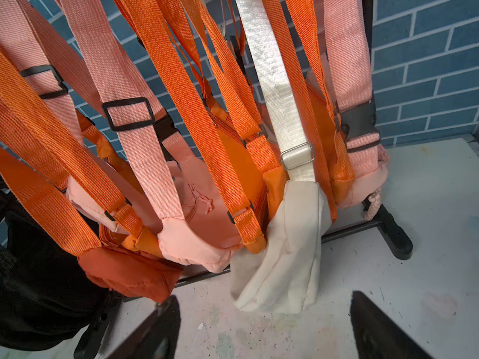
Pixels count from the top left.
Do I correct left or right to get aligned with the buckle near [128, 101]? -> left
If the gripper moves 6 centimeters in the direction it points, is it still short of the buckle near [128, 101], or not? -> yes
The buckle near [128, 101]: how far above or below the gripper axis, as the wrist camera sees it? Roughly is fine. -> 7 centimeters up
